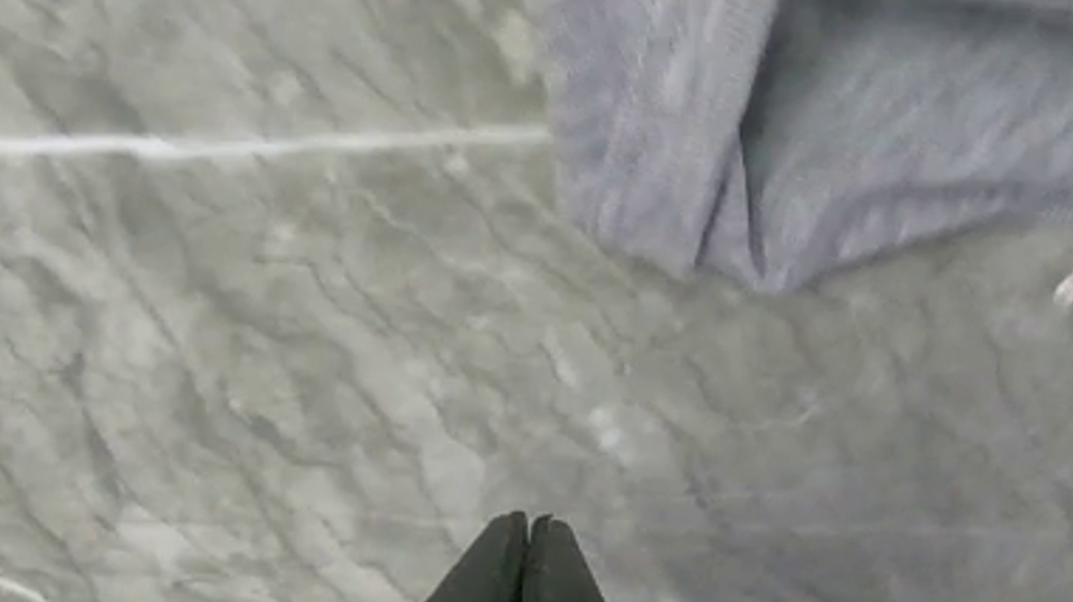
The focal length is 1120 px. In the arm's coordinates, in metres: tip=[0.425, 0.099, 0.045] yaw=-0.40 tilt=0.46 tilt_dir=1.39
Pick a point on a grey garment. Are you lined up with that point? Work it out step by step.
Grey garment: at (780, 55)
Going straight down, the gripper lands at: (556, 450)
Offset right in the image ≈ 0.031 m
Offset up in the image ≈ 0.061 m
Image right, in the arm's axes = (cos(yaw), sin(yaw)) = (cos(-0.40), sin(-0.40)) = (0.921, -0.389)
Image up, in the arm's axes = (-sin(yaw), cos(yaw)) = (0.389, 0.921)
Move = offset right · image right + offset up · image up = 0.031 · (0.921, -0.389) + 0.061 · (0.389, 0.921) = (0.052, 0.044) m
New position = tip + move = (0.425, 0.099) + (0.052, 0.044) = (0.477, 0.143) m
Distance to move = √(0.052² + 0.044²) = 0.068 m
Lined up (within 0.02 m)? 0.068 ≥ 0.02, so no
